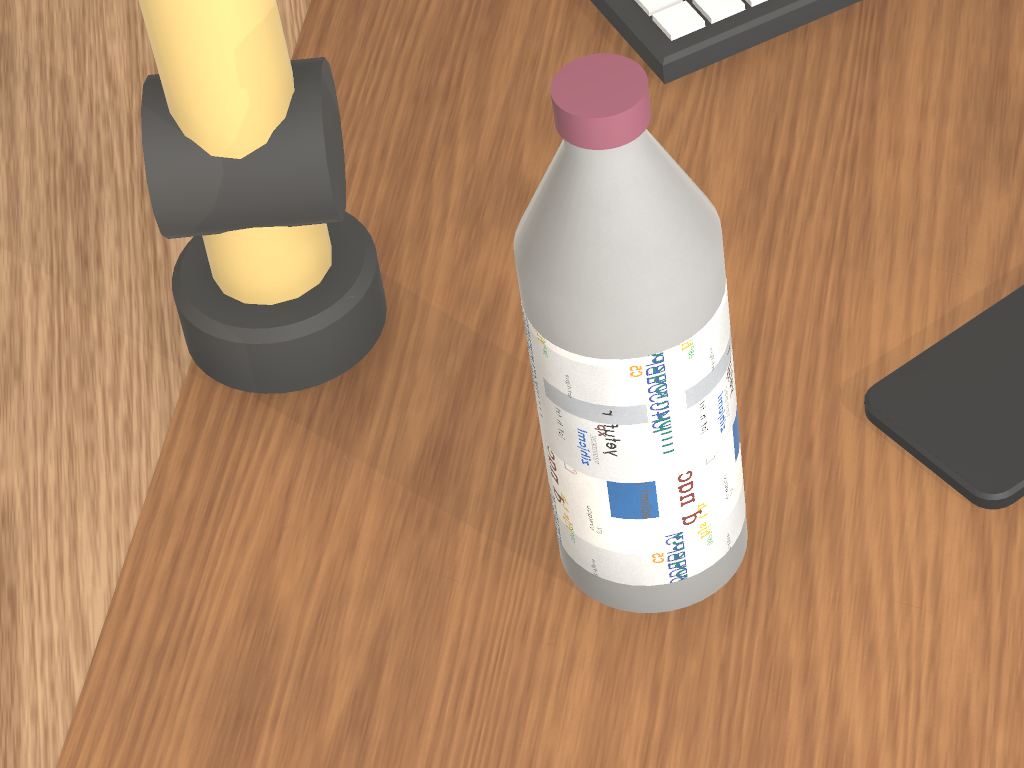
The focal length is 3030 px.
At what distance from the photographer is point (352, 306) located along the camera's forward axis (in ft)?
3.721

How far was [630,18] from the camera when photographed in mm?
1259

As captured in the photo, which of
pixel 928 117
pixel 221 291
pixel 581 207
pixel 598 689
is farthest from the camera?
pixel 928 117

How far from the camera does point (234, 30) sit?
103.5 cm

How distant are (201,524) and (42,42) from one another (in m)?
0.300

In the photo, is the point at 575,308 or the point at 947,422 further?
the point at 947,422

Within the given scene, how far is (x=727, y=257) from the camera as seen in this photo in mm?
1175

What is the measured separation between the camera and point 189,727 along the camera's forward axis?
3.428ft

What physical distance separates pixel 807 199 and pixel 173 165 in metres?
0.262

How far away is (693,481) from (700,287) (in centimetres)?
8.4

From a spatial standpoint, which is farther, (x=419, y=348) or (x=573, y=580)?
(x=419, y=348)

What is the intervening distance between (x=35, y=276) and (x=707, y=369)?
0.343 meters

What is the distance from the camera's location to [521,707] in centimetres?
103.5

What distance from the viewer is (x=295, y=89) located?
1083 mm

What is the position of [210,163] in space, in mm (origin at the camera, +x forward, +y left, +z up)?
(1081, 107, 79)

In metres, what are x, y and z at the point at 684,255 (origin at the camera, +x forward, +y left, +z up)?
(0.951, -0.054, 0.040)

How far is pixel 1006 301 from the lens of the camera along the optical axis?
113.0 cm
